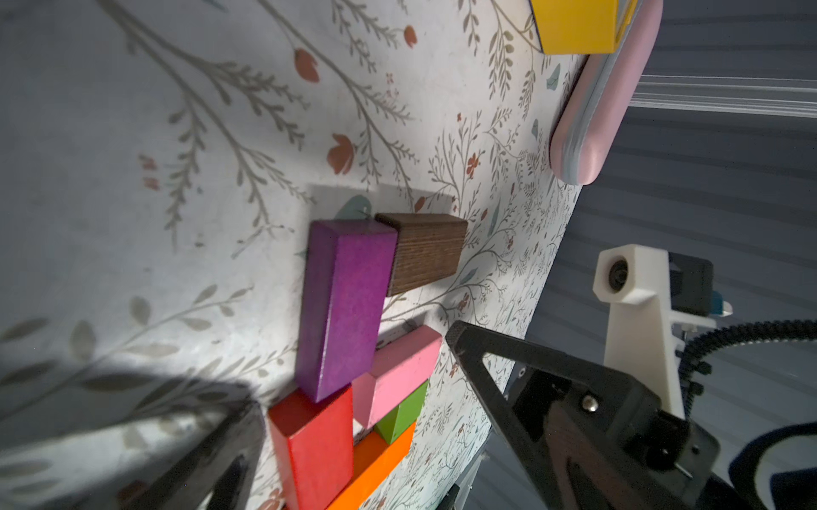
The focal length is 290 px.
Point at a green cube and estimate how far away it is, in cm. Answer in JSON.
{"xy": [400, 415], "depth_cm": 15.8}
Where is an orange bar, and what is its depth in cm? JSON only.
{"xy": [376, 468], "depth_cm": 16.0}
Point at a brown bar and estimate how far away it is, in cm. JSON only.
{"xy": [426, 255], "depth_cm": 12.5}
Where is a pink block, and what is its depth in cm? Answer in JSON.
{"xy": [398, 375], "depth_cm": 13.9}
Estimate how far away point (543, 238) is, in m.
0.400
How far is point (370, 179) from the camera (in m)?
0.104
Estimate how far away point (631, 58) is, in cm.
24.9
